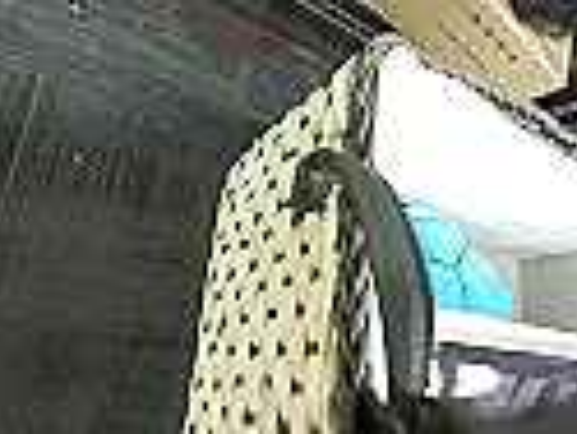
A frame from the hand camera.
Query: So how far away from us is the dark carpet floor @ [62, 233] in this picture? A rough figure will do. Say it as you would aloud.
Result: five hundred eighty-one millimetres
Query: Quick one: depth of point [20, 66]? A rough figure will do. Say it as you would aloud.
Result: five hundred eighty-five millimetres
Query: distance from camera to point [6, 242]? A rough figure will do. Say it as you would aloud.
Result: five hundred forty-seven millimetres
